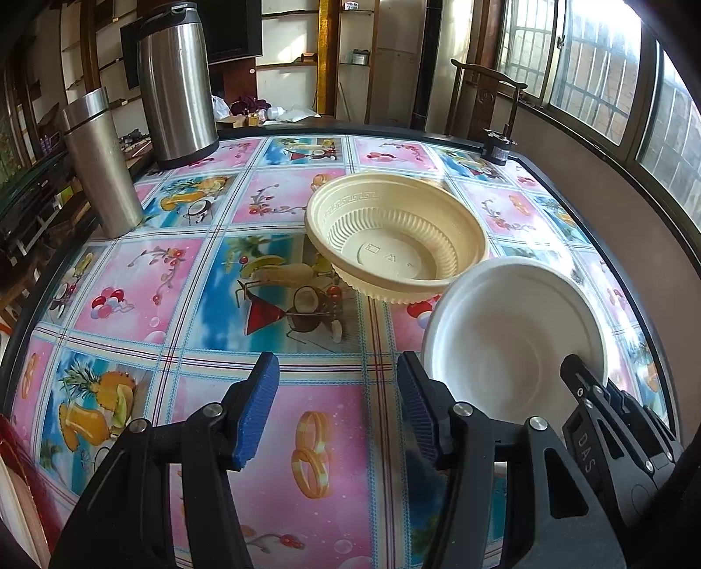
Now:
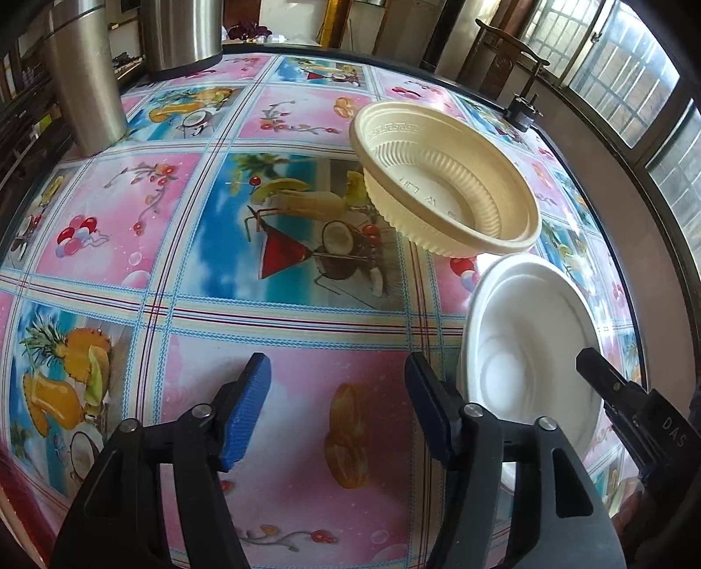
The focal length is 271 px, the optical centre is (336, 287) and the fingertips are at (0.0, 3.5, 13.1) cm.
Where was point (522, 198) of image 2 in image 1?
[473, 234]
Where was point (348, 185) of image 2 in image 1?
[317, 255]
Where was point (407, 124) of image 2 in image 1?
[365, 193]
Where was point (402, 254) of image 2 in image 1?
[361, 306]
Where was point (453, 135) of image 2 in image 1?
[410, 192]
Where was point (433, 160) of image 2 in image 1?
[395, 220]
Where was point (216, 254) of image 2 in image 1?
[214, 317]
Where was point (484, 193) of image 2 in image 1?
[444, 239]
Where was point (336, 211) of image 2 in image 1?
[306, 278]
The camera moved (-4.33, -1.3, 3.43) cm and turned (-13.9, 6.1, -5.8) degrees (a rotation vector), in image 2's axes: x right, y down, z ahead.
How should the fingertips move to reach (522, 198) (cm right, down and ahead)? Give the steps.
Match in image 1: (473, 234)
Lens distortion: too large to triangulate
Estimated depth ≈ 16.1 cm
Right of the camera ≈ 14.1 cm
Down from the camera ≈ -6.7 cm
Offset = (right, down, depth) − fingertips = (14.1, -6.7, 16.1) − (0.0, 3.5, 13.1) = (14.1, -10.2, 3.0) cm
Is that point where the fingertips would close? no
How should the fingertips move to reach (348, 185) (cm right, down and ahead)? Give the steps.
Match in image 1: (317, 255)
Lens distortion: small
Corrected for the turn = (317, 255) rotated by (13.9, -6.1, 5.8) degrees = (293, 181)
Shift in x = 293 − 348 = -55 px
Pixels from centre = 293 − 336 = -43 px
Depth = (focal length × move right − pixels from centre × move ahead) / shift = (271 × (-4.33) − (-43) × 3.43) / (-55) = (-1173.43 − (-147.49)) / (-55) = -1025.94 / (-55) = 18.7 cm
Right of the camera ≈ 0.8 cm
Down from the camera ≈ -7.4 cm
Offset = (right, down, depth) − fingertips = (0.8, -7.4, 18.7) − (0.0, 3.5, 13.1) = (0.8, -10.9, 5.6) cm
Is that point where the fingertips would close? no
